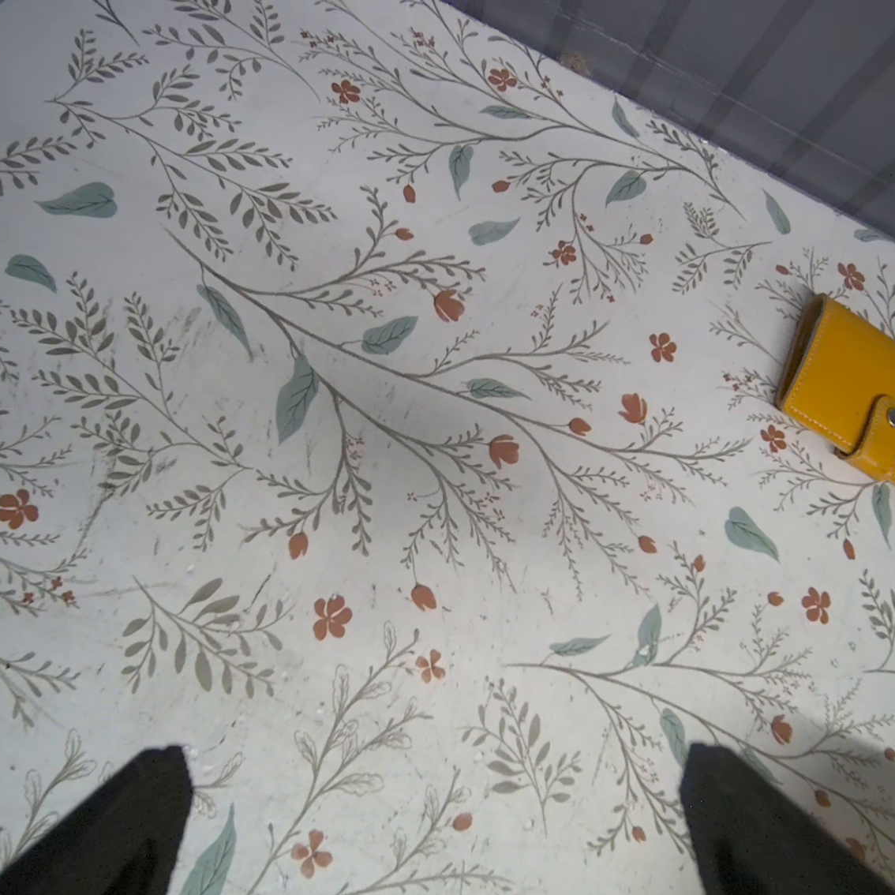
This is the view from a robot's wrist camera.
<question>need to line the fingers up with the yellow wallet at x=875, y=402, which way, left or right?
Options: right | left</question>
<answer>right</answer>
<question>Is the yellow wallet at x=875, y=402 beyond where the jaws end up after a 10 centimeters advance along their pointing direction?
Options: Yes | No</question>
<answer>Yes</answer>
